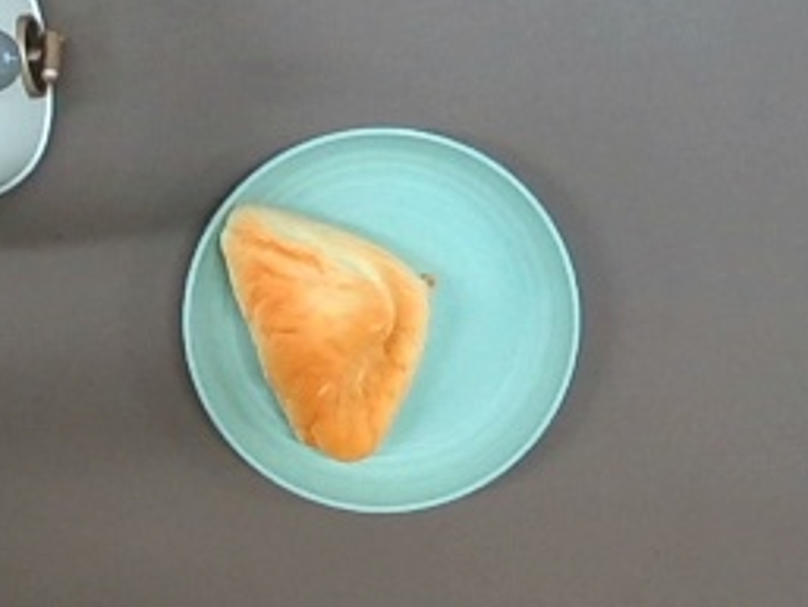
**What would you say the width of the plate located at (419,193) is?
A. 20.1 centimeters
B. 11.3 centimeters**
A

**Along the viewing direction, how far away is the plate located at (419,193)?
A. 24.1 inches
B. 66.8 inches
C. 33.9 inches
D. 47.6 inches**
A

